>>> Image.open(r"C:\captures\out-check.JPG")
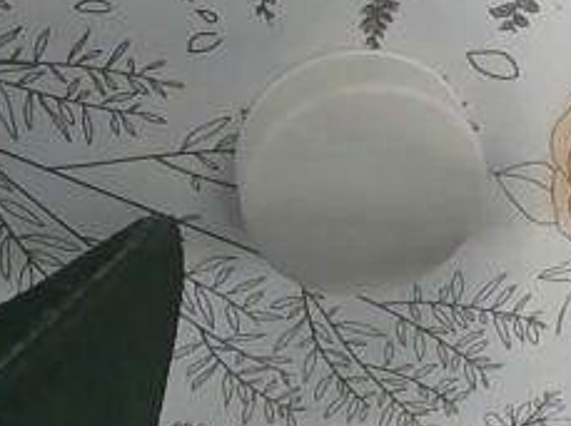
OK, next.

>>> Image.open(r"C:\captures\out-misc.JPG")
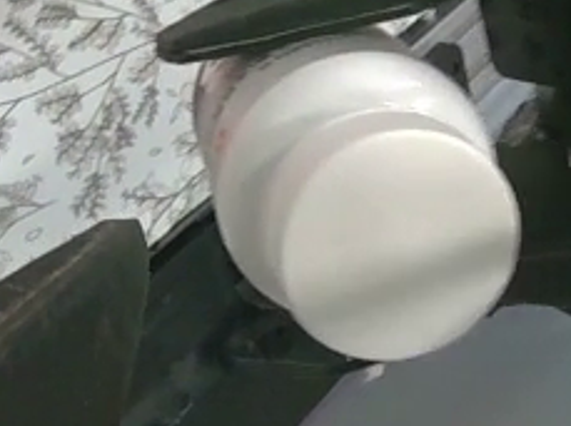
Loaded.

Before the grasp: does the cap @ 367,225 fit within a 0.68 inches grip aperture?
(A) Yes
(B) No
(B) No
